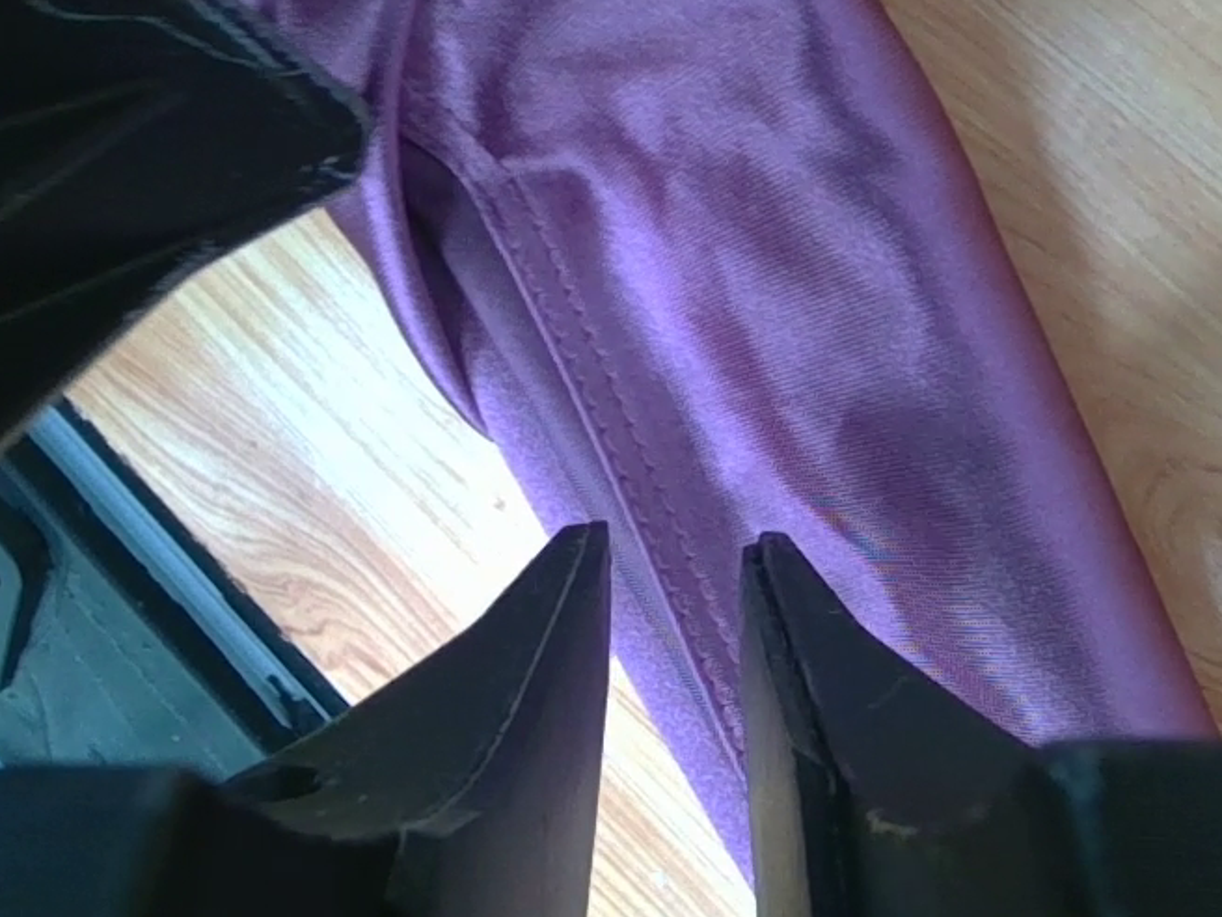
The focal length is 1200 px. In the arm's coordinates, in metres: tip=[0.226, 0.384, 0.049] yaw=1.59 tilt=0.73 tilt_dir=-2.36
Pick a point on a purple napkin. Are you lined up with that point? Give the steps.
Purple napkin: at (667, 224)
Where the gripper would land if it went straight down: (760, 480)
Gap right in the picture ≈ -0.013 m
Gap up in the picture ≈ 0.035 m
Picture right, in the arm's axes = (cos(yaw), sin(yaw)) = (cos(1.59), sin(1.59)) = (-0.019, 1.000)
Picture up, in the arm's axes = (-sin(yaw), cos(yaw)) = (-1.000, -0.019)
Move = gap right × picture right + gap up × picture up = -0.013 × (-0.019, 1.000) + 0.035 × (-1.000, -0.019) = (-0.035, -0.014) m
Target = tip + move = (0.226, 0.384) + (-0.035, -0.014) = (0.191, 0.370) m
Length of the move = √((-0.035)² + (-0.014)²) = 0.038 m
Lined up (within 0.02 m)? 0.038 ≥ 0.02, so no
